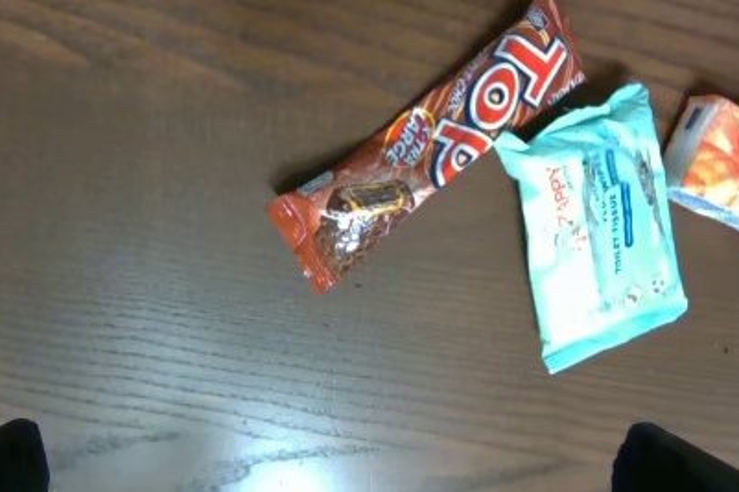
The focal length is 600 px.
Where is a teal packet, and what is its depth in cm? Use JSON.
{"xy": [586, 170], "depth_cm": 27.9}
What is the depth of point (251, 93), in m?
0.294
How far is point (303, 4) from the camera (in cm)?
29.0
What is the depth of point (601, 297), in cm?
29.4
